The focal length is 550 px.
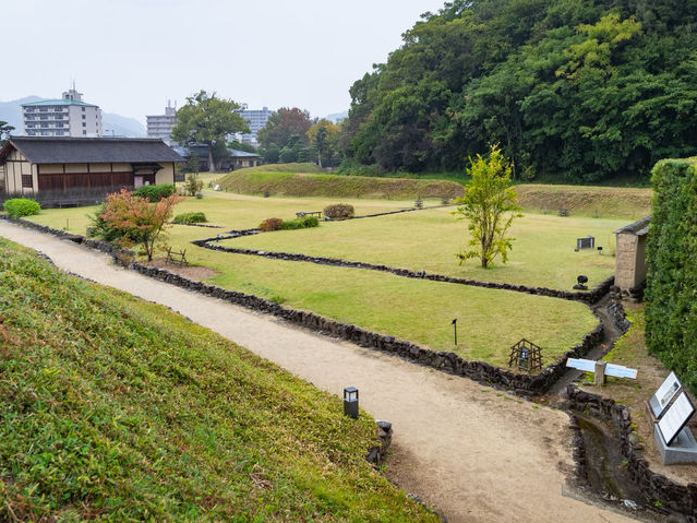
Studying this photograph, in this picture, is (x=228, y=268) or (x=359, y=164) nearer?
(x=228, y=268)

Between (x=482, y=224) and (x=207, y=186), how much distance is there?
49.4 meters

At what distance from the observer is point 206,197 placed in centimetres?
5155

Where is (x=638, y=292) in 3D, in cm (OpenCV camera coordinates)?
(868, 91, 1637)

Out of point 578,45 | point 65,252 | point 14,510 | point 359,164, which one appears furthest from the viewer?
point 359,164

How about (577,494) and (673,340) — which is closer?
(577,494)

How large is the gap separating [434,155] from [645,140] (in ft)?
74.7

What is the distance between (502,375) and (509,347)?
148 centimetres

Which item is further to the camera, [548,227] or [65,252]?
[548,227]

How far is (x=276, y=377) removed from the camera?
939cm

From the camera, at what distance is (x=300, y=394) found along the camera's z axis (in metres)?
8.52

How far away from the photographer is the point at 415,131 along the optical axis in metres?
61.7

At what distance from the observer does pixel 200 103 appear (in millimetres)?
78478

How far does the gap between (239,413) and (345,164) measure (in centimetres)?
6763

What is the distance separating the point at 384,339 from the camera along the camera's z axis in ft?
41.4

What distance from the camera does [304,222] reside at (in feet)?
106

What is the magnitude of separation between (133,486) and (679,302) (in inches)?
377

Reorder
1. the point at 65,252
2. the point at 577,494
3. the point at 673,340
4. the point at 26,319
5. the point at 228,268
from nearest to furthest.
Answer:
the point at 26,319
the point at 577,494
the point at 673,340
the point at 228,268
the point at 65,252

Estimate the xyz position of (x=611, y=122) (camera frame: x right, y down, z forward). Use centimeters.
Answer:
(2238, -1179, 4659)

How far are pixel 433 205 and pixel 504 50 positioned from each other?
23970 mm

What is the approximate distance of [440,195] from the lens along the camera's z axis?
50790 millimetres

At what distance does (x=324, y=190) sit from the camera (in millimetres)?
55185

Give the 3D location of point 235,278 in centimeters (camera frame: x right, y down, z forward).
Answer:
(-391, 60, 1886)
